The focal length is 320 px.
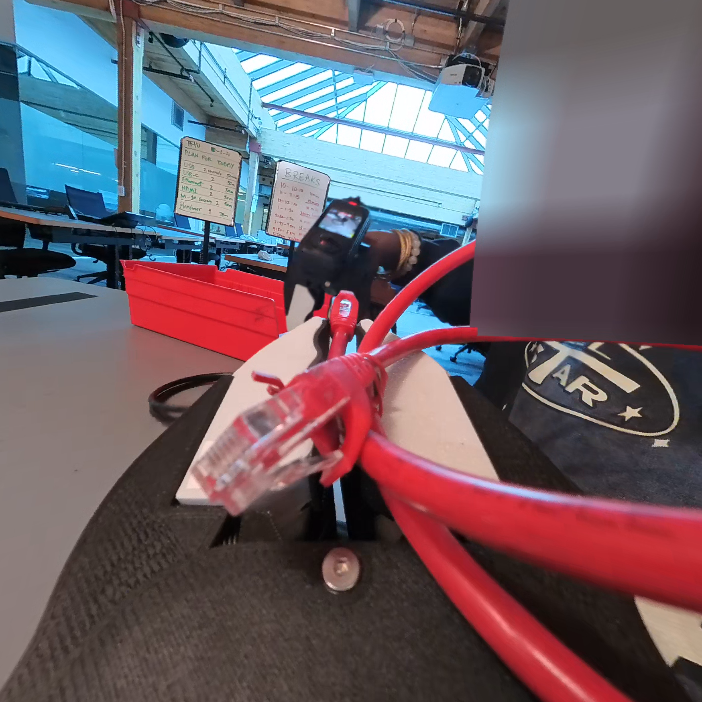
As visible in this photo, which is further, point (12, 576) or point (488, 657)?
point (12, 576)

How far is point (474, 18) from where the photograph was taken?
9.147 ft

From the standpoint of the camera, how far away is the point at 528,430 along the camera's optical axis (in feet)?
0.754

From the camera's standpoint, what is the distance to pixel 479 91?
3056 mm

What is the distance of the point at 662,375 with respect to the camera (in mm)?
185

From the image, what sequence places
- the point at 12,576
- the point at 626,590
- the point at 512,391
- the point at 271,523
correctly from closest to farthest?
the point at 626,590
the point at 271,523
the point at 12,576
the point at 512,391

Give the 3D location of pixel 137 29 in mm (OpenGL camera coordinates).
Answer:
(-2396, 3607, -3506)

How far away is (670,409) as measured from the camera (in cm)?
17.5

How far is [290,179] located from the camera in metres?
1.433

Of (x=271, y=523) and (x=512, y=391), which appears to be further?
(x=512, y=391)

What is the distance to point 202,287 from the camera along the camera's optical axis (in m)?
0.451

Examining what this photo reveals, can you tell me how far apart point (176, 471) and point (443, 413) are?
0.063m

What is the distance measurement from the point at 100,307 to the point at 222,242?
4274 millimetres

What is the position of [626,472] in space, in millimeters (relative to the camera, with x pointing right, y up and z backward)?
(138, -61, -167)

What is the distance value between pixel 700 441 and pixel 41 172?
6.248 meters

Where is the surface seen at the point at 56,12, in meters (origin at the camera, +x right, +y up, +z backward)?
(-3.629, 4.170, -3.824)

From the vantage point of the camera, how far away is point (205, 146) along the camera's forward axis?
1.374m

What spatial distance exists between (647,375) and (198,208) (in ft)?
5.374

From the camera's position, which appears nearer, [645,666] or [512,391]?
[645,666]

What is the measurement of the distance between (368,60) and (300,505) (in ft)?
15.567

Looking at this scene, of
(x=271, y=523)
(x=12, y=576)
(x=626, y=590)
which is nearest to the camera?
(x=626, y=590)

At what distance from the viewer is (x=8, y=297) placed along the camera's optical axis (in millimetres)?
537

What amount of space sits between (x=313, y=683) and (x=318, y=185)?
5.427 ft
